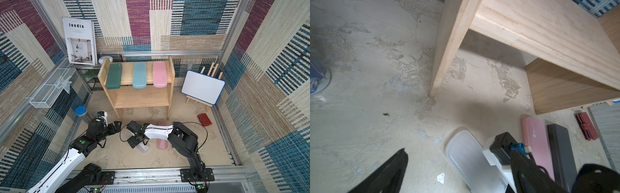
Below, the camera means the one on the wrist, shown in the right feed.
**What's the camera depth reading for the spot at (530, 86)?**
About 43.1 centimeters from the camera.

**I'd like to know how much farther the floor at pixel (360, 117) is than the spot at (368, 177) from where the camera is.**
That's about 14.8 centimeters.

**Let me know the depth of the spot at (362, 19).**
It's about 28.0 centimeters away.

